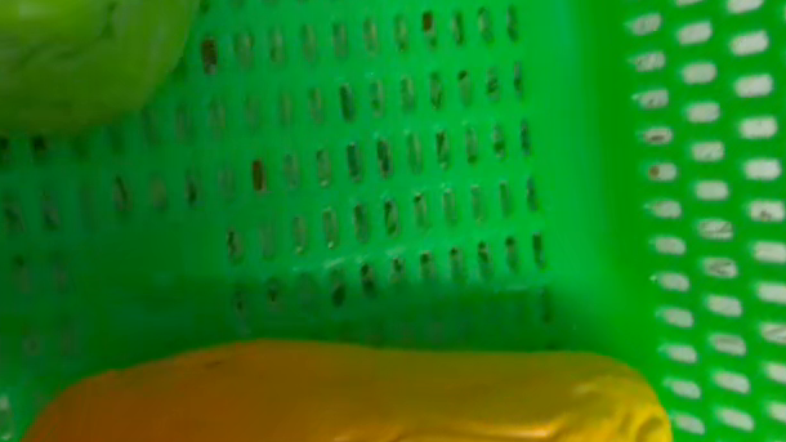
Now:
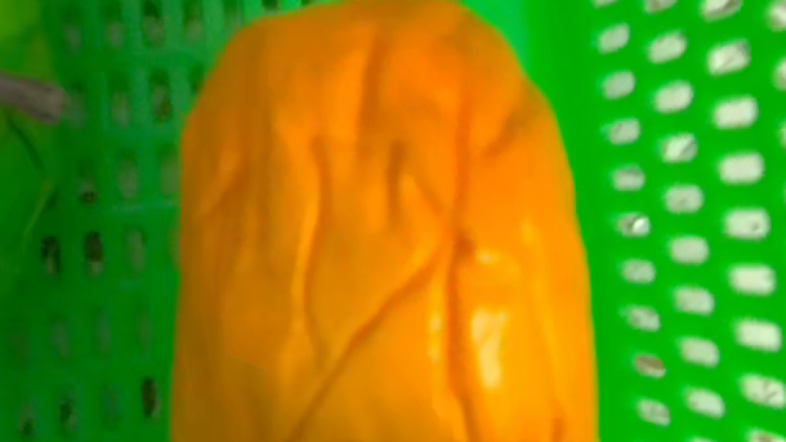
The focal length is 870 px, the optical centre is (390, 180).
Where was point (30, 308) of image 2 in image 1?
[162, 100]
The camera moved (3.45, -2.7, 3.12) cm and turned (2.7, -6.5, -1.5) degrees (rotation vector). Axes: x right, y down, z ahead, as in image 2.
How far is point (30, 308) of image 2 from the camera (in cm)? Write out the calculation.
Same point in image 1: (162, 100)
Lens distortion: small, but non-square pixels can throw off triangulation
Depth ≈ 14.3 cm
